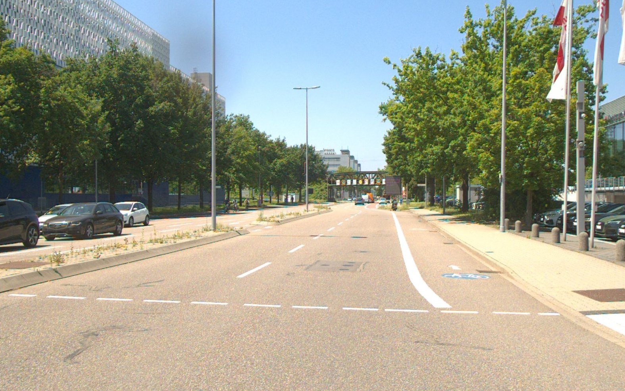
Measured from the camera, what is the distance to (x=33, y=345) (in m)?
6.43

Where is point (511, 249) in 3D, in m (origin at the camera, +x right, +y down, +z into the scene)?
(5.75, 1.50, 18.54)

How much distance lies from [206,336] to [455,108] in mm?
33373

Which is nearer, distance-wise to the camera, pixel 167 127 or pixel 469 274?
pixel 469 274

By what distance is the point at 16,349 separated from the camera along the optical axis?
6346 millimetres

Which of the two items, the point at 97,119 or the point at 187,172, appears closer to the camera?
the point at 97,119

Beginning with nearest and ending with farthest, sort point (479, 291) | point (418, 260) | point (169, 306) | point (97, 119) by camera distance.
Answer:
point (169, 306)
point (479, 291)
point (418, 260)
point (97, 119)

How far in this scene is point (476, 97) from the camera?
36064 mm

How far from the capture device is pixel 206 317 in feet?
26.5

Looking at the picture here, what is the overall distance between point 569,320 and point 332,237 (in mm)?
16567

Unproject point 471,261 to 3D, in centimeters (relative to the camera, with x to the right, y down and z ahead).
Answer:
(405, 161, 1638)

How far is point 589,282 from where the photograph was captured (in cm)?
1163

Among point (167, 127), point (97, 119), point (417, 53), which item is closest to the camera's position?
point (417, 53)

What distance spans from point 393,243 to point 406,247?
1819 mm

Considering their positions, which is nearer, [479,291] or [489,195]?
[479,291]

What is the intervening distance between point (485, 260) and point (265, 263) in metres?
6.01

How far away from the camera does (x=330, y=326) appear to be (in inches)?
305

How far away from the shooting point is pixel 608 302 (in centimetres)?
951

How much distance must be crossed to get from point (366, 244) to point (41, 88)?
3063 centimetres

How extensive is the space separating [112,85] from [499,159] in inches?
1593

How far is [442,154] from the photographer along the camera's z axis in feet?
130

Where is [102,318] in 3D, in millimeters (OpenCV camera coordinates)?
(-2606, 1448, 7945)

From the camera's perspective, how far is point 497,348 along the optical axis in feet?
21.7
